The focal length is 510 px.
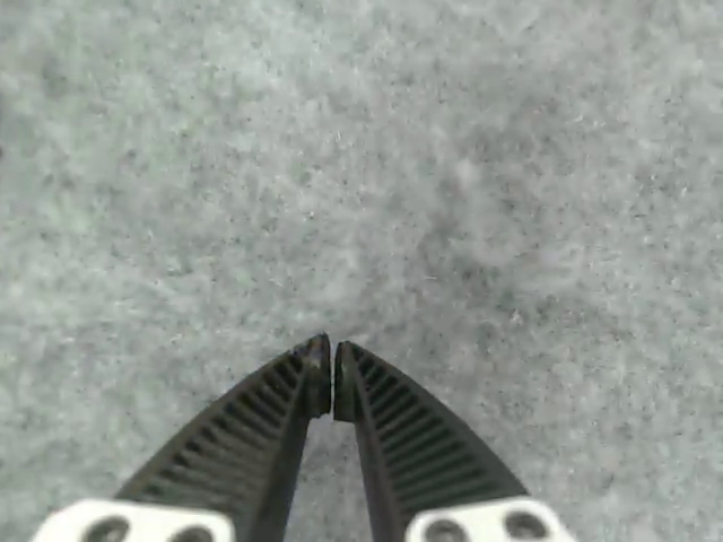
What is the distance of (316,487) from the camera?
0.441 feet

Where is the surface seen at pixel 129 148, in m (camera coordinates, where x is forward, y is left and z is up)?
(0.134, 0.059, 0.030)

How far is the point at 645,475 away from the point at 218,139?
163 mm

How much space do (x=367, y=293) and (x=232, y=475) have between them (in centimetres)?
7.1

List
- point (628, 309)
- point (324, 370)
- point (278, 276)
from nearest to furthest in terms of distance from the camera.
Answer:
point (324, 370), point (278, 276), point (628, 309)

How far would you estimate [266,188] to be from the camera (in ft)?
0.463

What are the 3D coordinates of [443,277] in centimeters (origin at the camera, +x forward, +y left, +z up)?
(15.0, -2.6, -0.4)

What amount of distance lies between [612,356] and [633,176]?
2.34 inches

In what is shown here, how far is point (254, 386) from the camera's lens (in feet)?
0.349

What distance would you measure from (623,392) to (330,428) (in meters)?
0.094

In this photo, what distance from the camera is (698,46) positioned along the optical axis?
183 millimetres

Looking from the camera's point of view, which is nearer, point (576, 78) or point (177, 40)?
point (177, 40)

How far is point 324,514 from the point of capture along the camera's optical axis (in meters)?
0.134

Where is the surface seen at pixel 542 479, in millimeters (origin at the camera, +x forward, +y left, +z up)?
(152, -55, -63)

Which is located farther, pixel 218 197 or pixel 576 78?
pixel 576 78

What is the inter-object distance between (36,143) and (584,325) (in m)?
0.162

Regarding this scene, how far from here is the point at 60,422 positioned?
124 millimetres

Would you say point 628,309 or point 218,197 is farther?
point 628,309

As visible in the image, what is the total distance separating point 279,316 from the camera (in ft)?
0.453

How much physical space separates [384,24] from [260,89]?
4.3 cm

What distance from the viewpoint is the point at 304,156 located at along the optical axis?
0.474ft

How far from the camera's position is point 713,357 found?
17.1 centimetres

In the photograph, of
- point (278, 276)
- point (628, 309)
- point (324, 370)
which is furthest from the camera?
point (628, 309)
